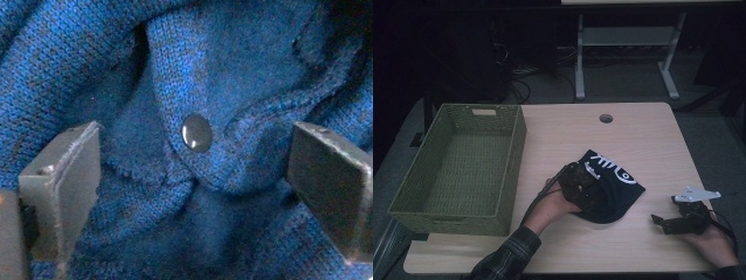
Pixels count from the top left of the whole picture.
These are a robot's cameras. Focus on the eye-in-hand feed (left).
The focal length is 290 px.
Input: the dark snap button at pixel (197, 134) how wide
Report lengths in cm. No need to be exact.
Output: 1 cm.
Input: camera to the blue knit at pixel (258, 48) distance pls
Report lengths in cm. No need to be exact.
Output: 11 cm.
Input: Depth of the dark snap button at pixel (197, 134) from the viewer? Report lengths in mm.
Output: 105 mm.
